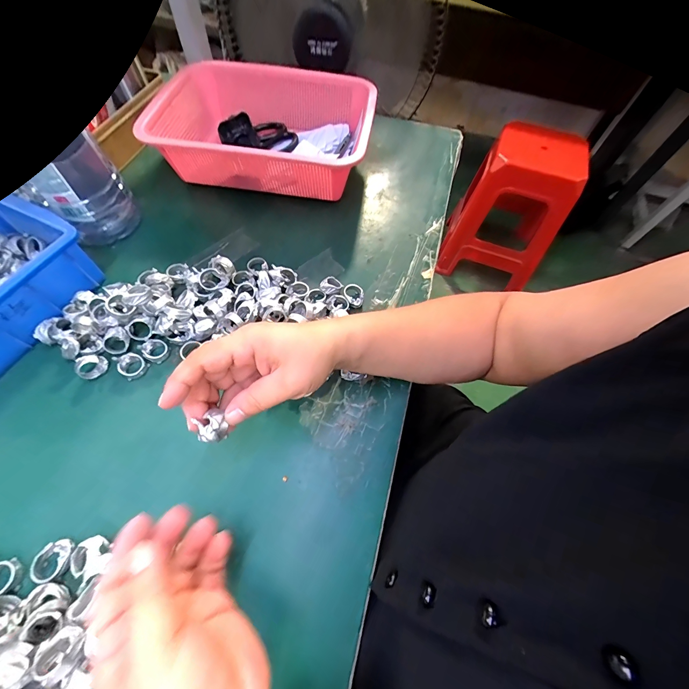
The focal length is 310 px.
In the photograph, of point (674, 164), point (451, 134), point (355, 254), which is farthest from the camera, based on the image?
point (674, 164)

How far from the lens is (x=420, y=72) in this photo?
53.1cm

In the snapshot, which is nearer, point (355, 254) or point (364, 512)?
point (364, 512)

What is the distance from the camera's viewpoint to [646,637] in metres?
0.122

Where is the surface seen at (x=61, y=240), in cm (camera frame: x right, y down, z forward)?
(-29.4, -10.8, 32.6)

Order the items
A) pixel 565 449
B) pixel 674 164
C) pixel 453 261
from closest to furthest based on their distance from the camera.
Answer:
pixel 565 449, pixel 453 261, pixel 674 164

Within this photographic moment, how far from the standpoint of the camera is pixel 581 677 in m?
0.126

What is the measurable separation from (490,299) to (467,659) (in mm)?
283

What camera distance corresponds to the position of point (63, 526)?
26.3 cm

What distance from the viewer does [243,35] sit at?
53.9 cm

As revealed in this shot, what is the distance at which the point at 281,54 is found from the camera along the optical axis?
0.526 metres

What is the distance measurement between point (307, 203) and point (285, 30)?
298mm

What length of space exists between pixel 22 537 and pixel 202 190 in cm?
44.7

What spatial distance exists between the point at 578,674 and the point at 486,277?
1.363 metres

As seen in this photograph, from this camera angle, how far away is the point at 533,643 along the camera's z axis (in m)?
0.138

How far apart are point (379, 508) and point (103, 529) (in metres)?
0.231

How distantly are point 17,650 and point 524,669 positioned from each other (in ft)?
0.986

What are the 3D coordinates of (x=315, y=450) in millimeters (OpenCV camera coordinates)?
(-28, 101, 302)

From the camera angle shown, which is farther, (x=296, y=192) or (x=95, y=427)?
(x=296, y=192)

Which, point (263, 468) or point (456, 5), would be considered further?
point (456, 5)

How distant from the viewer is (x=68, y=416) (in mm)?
308

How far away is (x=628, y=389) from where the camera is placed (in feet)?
0.529

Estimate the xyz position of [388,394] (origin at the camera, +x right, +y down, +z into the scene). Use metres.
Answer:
(0.047, 0.053, 0.330)
